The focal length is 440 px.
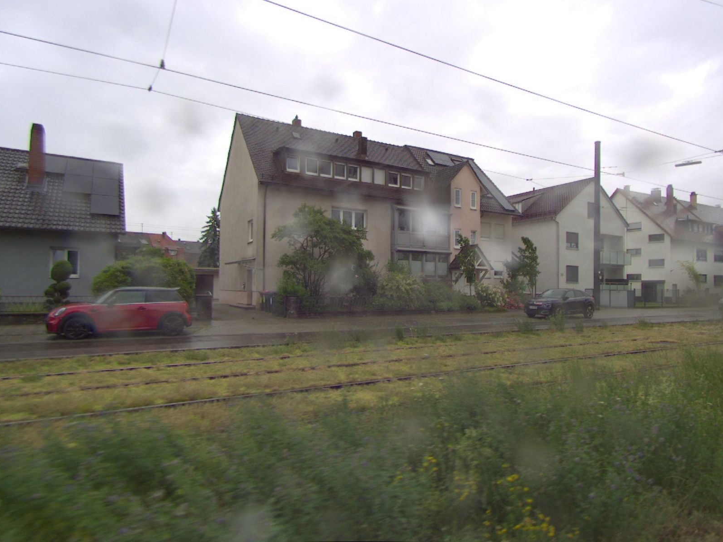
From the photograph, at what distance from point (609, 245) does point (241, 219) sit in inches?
1394

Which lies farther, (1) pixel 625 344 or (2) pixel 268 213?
(2) pixel 268 213

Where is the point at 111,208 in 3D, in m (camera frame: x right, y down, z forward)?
(-11.77, -2.83, 20.98)

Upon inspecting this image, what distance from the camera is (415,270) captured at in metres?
29.0

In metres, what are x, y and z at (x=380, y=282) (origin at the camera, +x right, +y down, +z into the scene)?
(1.08, 0.62, 24.75)

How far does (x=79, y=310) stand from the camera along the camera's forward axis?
12.6 m

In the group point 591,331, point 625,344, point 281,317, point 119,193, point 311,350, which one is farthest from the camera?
point 119,193

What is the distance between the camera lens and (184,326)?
579 inches

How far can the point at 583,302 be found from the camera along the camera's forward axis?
24.0 meters

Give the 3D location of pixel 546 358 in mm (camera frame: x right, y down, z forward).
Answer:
(3754, 1712, 9038)

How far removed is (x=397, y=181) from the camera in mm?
29667

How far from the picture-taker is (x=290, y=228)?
865 inches

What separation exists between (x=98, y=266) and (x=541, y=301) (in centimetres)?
2148

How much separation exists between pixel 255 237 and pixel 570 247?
28.0m

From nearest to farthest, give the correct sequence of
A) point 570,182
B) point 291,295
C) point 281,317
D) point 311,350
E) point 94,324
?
point 311,350 < point 94,324 < point 281,317 < point 291,295 < point 570,182

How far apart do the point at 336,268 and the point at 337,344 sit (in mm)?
11046

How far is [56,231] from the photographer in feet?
65.0

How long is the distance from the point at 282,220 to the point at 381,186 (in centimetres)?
703

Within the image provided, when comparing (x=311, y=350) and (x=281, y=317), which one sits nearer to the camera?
(x=311, y=350)

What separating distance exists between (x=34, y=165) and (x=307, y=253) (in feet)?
43.6

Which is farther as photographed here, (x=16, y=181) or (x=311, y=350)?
(x=16, y=181)

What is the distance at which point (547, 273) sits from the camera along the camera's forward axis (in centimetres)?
3807

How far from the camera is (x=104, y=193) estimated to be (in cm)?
2185
